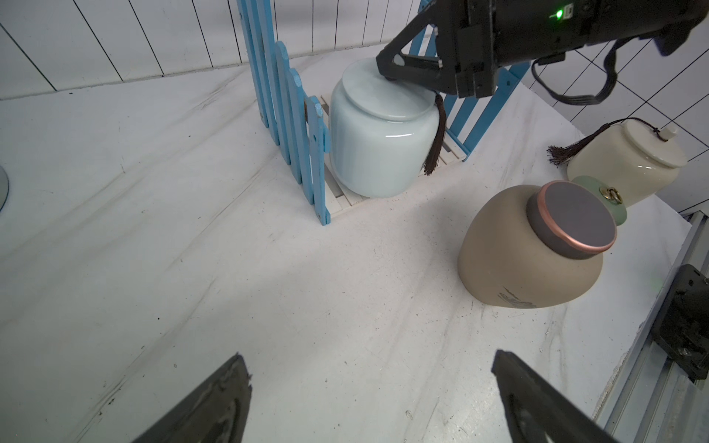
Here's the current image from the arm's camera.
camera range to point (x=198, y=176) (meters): 0.323
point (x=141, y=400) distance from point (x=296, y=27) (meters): 0.570
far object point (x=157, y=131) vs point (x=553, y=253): point (x=157, y=131)
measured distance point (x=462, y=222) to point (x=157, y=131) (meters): 0.454
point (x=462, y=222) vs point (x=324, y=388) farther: point (x=462, y=222)
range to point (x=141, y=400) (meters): 0.213
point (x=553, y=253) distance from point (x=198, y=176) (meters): 0.410
